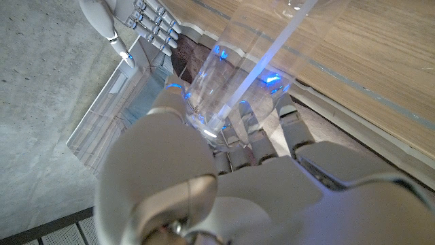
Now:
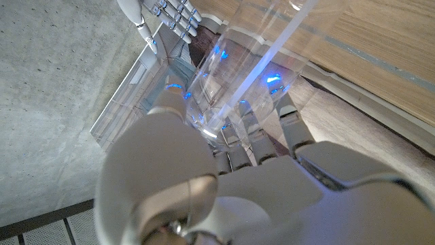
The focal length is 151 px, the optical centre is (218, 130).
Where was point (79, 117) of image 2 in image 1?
[53, 129]
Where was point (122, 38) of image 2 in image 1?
[100, 46]
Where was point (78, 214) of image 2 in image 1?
[55, 231]
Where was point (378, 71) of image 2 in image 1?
[348, 88]
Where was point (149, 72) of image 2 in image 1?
[130, 81]
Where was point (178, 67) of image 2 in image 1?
[160, 76]
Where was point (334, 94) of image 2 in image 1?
[310, 109]
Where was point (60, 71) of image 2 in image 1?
[30, 81]
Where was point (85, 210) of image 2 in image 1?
[63, 227]
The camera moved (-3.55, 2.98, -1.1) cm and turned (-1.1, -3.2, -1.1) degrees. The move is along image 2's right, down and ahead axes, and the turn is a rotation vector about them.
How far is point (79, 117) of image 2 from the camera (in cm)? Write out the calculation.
In image 1: (53, 129)
Lens distortion: small
With the camera's turn undone = (53, 129) rotated by (1.1, 3.2, 1.1) degrees = (70, 123)
Parallax in x = 70 − 79 = -9 px, too small to triangulate
Depth ≈ 83.6 cm
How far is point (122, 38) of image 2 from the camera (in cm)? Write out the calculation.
In image 1: (100, 46)
Lens distortion: small, but non-square pixels can throw off triangulation
Depth ≈ 75.9 cm
